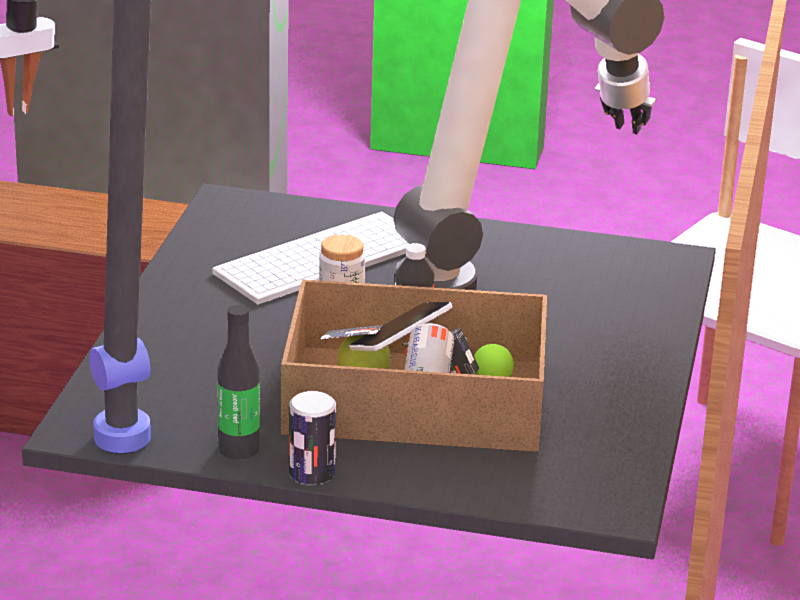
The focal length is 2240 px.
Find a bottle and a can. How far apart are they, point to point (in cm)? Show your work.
Bottle: at (238, 390), depth ≈ 318.8 cm
Can: at (312, 438), depth ≈ 314.6 cm
Difference across the image ≈ 12.5 cm
Depth difference = 318.8 - 314.6 = 4.2 cm
Straight-line distance = sqrt(difference across the image^2 + depth difference^2) = sqrt(12.5^2 + 4.2^2) = 13.2 cm
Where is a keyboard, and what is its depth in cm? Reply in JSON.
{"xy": [302, 259], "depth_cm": 375.2}
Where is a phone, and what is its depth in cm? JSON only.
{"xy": [401, 326], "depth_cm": 335.9}
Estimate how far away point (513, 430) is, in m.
3.27
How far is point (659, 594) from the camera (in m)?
4.31
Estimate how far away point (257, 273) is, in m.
3.71
